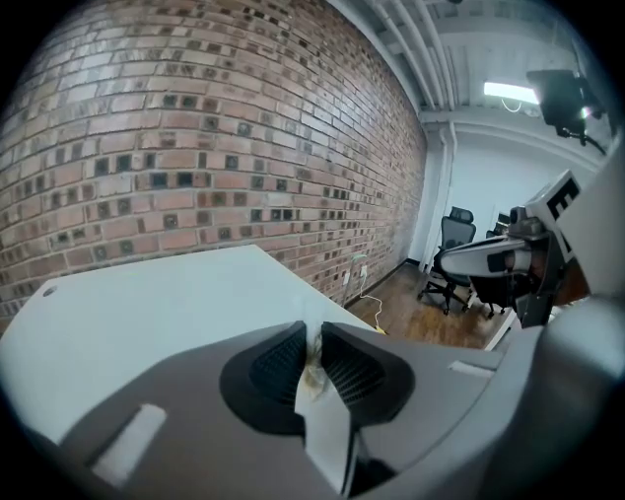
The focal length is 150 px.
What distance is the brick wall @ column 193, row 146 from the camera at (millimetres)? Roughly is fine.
Somewhere near 307 millimetres.

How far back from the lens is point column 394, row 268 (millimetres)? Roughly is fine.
2138 millimetres, roughly.

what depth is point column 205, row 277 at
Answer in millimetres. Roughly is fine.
I'd say 303 millimetres.

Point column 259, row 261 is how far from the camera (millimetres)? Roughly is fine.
I'd say 413 millimetres.

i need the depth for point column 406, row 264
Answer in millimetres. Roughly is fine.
It's 2543 millimetres away.

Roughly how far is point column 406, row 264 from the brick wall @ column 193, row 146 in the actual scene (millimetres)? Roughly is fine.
The distance is about 3147 millimetres.

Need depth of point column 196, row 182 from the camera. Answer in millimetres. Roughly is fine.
353 millimetres.

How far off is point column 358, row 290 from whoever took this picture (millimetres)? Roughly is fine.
1383 millimetres, roughly.

